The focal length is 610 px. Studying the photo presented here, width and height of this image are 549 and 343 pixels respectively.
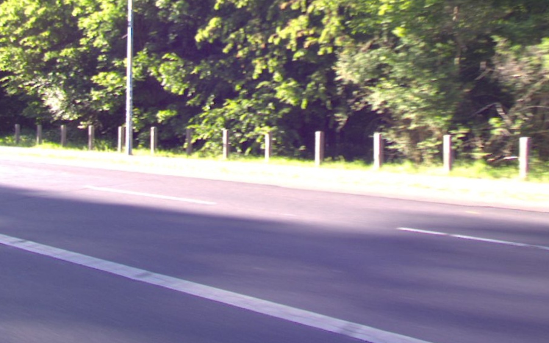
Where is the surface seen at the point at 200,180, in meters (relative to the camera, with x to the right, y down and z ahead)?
(-1.46, 0.17, 12.03)

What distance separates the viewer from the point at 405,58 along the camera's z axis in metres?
15.9

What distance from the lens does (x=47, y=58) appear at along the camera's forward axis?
81.3ft

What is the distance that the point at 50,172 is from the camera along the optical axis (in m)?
13.7

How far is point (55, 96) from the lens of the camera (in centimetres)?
2307

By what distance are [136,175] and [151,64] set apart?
844cm

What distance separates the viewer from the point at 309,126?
2074 cm

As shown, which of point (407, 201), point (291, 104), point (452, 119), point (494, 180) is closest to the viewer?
point (407, 201)

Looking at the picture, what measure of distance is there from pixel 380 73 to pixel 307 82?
8.53ft

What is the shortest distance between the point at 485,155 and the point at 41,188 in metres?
10.7

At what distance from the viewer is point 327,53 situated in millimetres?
17964

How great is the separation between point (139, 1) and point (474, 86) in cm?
1102

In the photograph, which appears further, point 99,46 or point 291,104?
point 99,46

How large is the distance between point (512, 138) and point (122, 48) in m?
13.3

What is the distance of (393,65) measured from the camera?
1531 centimetres

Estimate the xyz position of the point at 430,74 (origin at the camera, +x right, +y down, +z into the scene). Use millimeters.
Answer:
(3820, -2337, 15236)

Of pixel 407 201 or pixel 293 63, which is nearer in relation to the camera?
pixel 407 201

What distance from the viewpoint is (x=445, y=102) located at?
1496cm

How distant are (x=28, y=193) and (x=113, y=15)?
37.9 ft

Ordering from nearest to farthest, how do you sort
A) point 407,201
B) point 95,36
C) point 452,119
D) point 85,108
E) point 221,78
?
1. point 407,201
2. point 452,119
3. point 221,78
4. point 95,36
5. point 85,108

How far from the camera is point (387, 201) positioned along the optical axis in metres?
9.52

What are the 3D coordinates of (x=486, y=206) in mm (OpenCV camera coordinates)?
(2979, 457, 9028)

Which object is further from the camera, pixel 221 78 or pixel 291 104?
pixel 221 78
